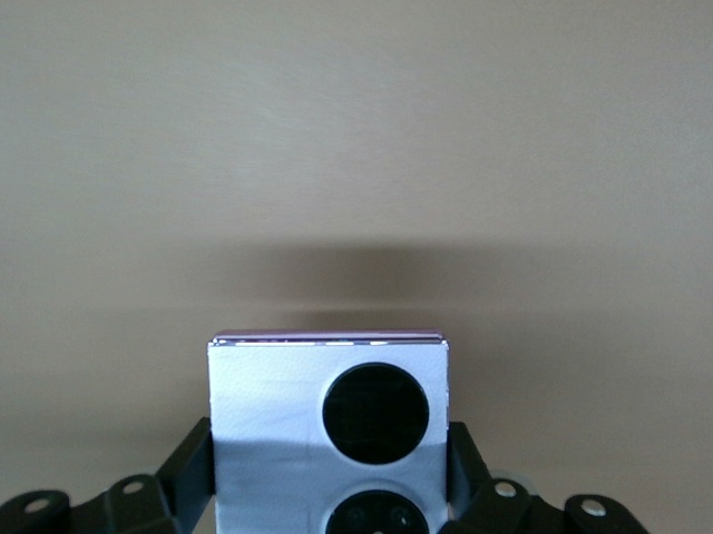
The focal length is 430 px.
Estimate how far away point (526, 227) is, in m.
0.21
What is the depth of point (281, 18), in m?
0.19
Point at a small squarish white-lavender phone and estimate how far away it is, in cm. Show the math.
Location: (330, 419)
Edges: (212, 432), (446, 432)
Span in pixels = 446 − 212 = 234 px
Real span ≈ 7.2 cm
Distance = focal length × real span / span in pixels = 430 × 7.2 / 234 = 13.2 cm
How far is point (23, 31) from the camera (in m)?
0.19
